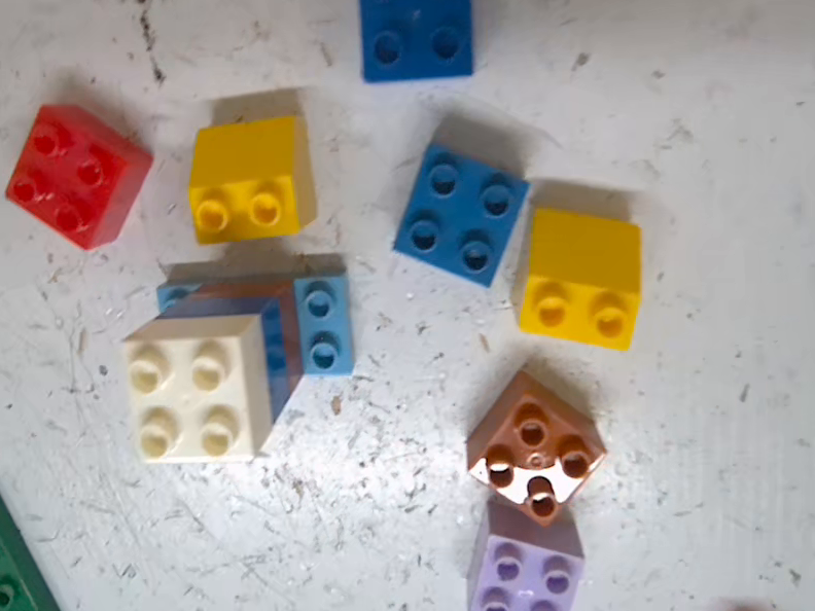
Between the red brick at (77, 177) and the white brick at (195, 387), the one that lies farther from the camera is the red brick.
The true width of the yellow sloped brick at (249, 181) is 35 millimetres.
